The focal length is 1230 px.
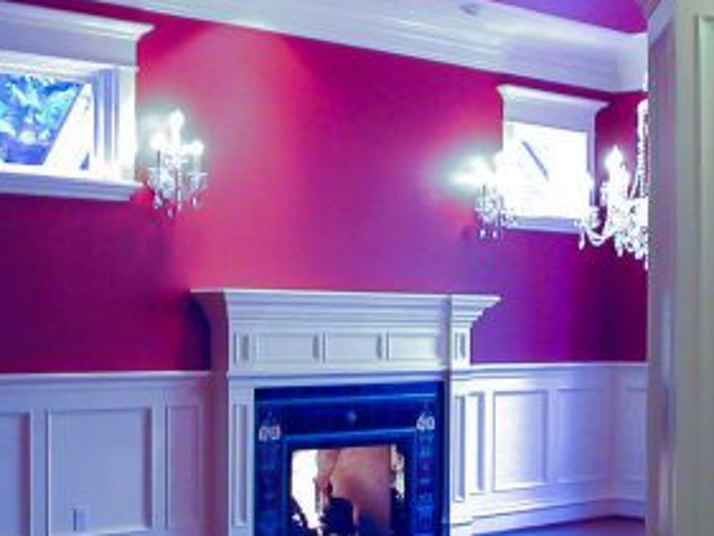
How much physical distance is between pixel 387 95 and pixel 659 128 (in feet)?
14.8

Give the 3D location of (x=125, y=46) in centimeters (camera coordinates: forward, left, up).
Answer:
(643, 121, 115)

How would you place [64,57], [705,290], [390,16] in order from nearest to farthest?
[705,290]
[64,57]
[390,16]

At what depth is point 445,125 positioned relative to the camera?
309 inches

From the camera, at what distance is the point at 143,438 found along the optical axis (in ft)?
21.1

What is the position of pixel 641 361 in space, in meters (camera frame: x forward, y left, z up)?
(8.61, -2.00, -0.66)

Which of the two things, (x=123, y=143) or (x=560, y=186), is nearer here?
(x=123, y=143)

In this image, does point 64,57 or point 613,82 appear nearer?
point 64,57

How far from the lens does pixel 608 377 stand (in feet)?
28.5

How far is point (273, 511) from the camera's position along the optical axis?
265 inches

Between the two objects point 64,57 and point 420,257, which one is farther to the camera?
point 420,257

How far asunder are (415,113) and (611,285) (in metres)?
2.14

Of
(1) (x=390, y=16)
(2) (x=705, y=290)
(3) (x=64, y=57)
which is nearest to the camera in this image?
(2) (x=705, y=290)

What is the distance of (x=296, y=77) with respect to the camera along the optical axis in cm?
713

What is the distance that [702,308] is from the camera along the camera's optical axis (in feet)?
9.64

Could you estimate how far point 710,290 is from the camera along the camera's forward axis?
2.94 metres

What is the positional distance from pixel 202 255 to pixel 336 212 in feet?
3.20

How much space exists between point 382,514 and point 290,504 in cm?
73

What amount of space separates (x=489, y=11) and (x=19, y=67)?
289 cm

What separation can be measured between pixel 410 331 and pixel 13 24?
288 cm

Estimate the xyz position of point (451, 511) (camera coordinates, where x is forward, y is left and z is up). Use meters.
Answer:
(7.58, -0.58, -1.51)

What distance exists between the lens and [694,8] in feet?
9.68

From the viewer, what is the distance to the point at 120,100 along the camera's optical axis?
21.1ft
